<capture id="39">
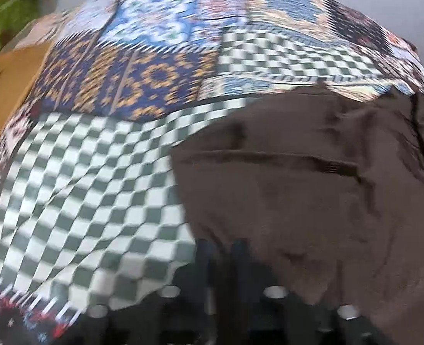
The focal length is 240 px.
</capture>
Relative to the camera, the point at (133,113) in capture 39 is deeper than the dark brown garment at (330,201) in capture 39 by 4.7 inches.
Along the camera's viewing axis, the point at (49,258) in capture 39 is 5.4 inches out.
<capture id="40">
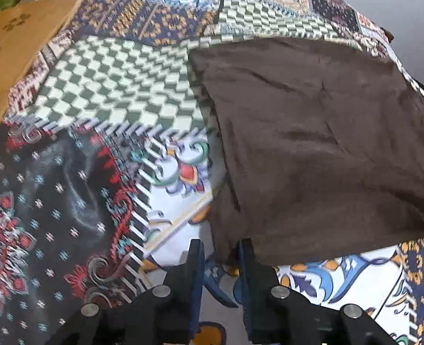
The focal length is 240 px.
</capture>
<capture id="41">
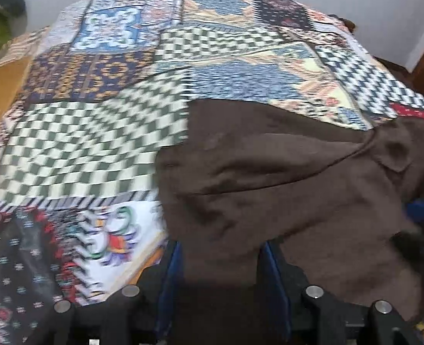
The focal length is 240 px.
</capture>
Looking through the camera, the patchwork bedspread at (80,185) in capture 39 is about 7.2 inches away.
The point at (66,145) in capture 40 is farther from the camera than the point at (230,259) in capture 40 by 1.2 inches.
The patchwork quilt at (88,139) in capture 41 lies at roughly 10.3 inches from the camera.
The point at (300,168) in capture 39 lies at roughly 5.4 inches from the camera.
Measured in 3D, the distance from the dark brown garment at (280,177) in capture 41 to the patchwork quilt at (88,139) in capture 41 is 9.2 inches.
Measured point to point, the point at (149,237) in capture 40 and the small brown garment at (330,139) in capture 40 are 6.2 inches apart.
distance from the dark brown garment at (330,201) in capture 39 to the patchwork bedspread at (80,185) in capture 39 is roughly 7.6 inches
